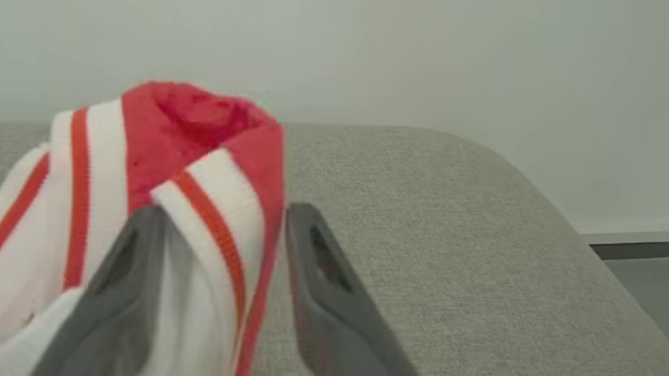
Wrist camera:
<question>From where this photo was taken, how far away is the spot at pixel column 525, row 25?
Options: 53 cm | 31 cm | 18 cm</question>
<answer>53 cm</answer>
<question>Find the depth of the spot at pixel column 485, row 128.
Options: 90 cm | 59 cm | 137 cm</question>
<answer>59 cm</answer>
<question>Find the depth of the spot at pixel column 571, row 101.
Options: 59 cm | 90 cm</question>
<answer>59 cm</answer>
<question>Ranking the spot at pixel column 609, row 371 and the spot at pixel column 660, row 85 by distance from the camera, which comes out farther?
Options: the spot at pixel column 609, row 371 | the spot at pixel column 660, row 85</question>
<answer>the spot at pixel column 660, row 85</answer>
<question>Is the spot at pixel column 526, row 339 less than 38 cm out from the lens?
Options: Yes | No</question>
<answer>Yes</answer>
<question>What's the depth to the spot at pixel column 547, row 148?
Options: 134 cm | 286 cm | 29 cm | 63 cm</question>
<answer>63 cm</answer>
